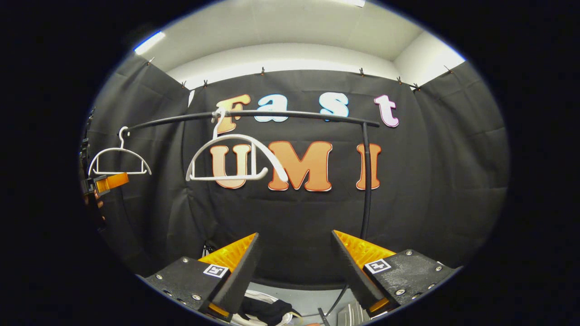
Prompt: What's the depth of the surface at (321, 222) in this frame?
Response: Maybe 824 millimeters.

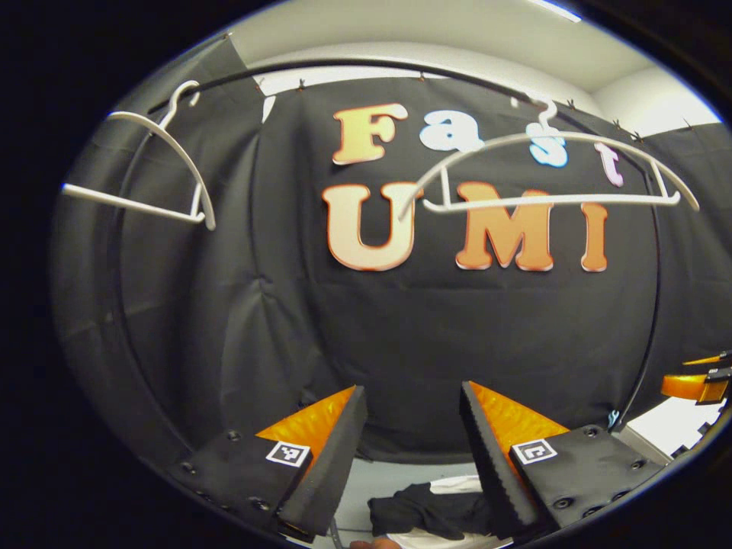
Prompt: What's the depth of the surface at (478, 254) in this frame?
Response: Maybe 678 millimeters.

